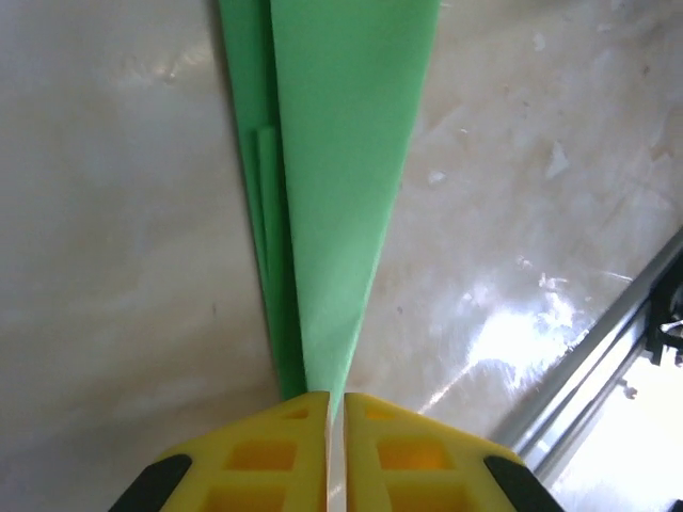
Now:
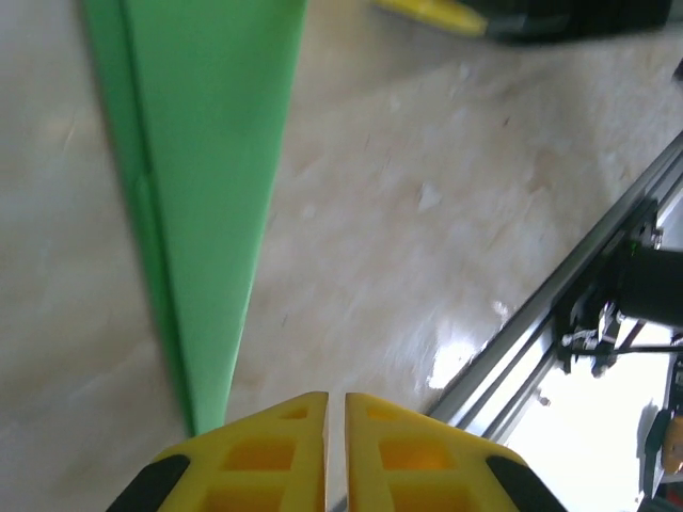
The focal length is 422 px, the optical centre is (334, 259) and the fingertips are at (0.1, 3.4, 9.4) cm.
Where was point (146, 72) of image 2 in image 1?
out of view
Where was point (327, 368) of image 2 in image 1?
[434, 363]
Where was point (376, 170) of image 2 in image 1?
[510, 126]
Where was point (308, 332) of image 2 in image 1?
[422, 322]
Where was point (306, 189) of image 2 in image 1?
[437, 149]
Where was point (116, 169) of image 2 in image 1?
[231, 116]
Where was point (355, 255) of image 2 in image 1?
[478, 231]
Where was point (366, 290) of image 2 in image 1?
[483, 273]
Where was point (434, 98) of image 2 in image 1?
[580, 37]
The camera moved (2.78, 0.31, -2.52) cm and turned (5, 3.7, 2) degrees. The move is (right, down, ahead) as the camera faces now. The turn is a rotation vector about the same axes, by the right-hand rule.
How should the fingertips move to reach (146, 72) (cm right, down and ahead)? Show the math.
Match in image 1: out of view, so can't triangulate
Estimated depth ~ 10.0 cm
Right of the camera = (x - centre x) * depth / focal length = (146 - 334) * 10.0 / 422 = -4.5 cm
Down from the camera = (y - centre y) * depth / focal length = (72 - 259) * 10.0 / 422 = -4.4 cm
From the fingertips = (right, down, depth) - fingertips = (-4.5, -4.4, 10.0) - (0.1, 3.4, 9.4) = (-4.6, -7.8, 0.6) cm
Would closing now pinch that exact spot? no
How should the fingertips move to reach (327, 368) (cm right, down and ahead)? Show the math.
Match in image 1: (434, 363)
Lens distortion: small
Corrected for the turn = (434, 363) rotated by (-5, -3.7, -2) degrees = (412, 398)
Disparity in x = 412 - 327 = 85 px
Pixels from centre = 412 - 334 = 78 px
Depth = (focal length * move right - pixels from centre * move ahead) / disparity = (422 * 2.78 - 78 * (-2.52)) / 85 = (1173.16 - (-196.56)) / 85 = 1369.72 / 85 = 16.1 cm
Right of the camera = (x - centre x) * depth / focal length = (327 - 334) * 16.1 / 422 = -0.3 cm
Down from the camera = (y - centre y) * depth / focal length = (368 - 259) * 16.1 / 422 = 4.2 cm
From the fingertips = (right, down, depth) - fingertips = (-0.3, 4.2, 16.1) - (0.1, 3.4, 9.4) = (-0.4, 0.8, 6.7) cm
Would closing now pinch that exact spot? no
